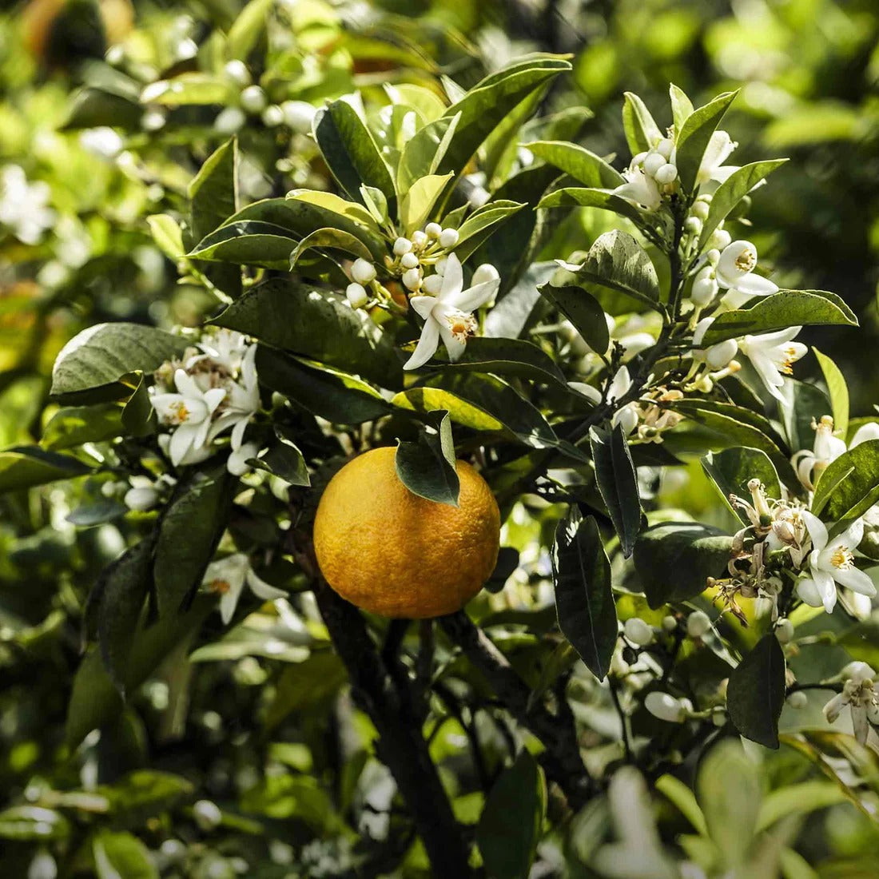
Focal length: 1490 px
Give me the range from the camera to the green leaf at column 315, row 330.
Approximately 59.5 cm.
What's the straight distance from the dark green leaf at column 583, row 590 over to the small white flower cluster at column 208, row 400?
The distance is about 17.0 cm.
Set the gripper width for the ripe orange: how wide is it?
Best guess: 7.2 cm.
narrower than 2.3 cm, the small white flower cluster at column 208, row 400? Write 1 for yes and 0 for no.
0
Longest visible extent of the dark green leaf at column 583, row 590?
Probably 6.6 cm.
